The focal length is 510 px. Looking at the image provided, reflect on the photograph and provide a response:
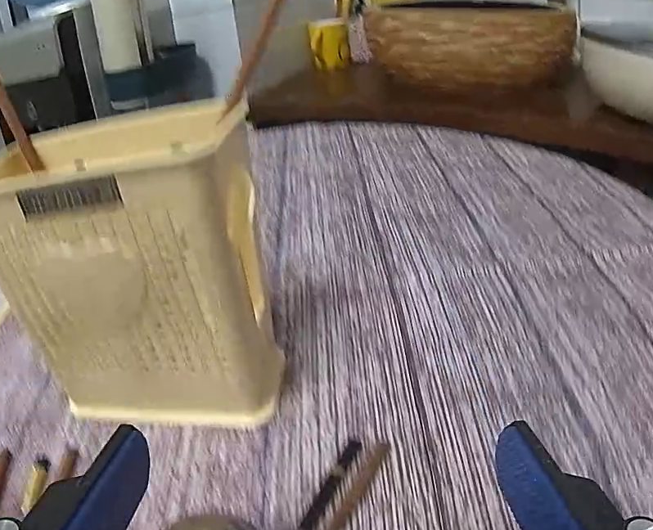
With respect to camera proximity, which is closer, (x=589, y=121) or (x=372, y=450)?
(x=372, y=450)

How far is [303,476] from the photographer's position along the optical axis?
231 millimetres

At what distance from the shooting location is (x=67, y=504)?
7.3cm

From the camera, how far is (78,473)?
0.238 meters

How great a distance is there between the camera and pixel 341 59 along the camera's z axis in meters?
1.060

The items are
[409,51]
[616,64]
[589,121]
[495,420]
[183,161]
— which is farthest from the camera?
[409,51]

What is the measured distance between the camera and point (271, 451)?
245 mm

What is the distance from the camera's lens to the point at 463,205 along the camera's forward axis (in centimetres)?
44.7

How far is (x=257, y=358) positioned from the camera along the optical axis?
0.820 feet

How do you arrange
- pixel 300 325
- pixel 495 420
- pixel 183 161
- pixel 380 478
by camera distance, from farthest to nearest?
pixel 300 325 → pixel 495 420 → pixel 380 478 → pixel 183 161

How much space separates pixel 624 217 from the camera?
40.3 centimetres

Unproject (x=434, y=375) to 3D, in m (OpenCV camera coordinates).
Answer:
(0.062, 0.062, 0.279)

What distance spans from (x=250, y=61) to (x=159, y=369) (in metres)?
0.157

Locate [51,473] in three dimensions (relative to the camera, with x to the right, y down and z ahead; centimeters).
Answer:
(-15.6, 11.7, 23.8)

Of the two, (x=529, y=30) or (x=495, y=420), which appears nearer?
(x=495, y=420)

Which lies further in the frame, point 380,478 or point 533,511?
point 380,478

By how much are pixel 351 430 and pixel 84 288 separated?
0.151m

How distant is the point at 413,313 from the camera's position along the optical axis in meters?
0.326

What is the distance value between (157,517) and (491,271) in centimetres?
27.5

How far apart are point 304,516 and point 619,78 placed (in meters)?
0.677

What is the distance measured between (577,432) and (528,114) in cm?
55.6

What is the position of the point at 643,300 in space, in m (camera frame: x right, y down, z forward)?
(0.225, 0.022, 0.307)
